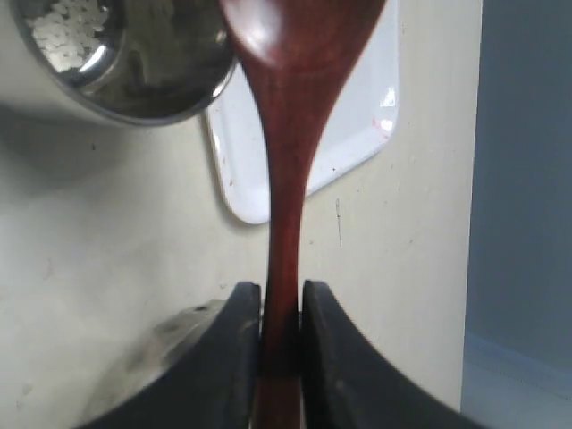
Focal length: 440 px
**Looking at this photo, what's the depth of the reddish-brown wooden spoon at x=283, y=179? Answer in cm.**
9.9

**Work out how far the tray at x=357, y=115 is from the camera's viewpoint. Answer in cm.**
33.8

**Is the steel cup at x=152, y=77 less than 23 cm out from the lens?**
Yep.

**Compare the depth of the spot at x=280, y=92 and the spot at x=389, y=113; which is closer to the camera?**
spot at x=280, y=92

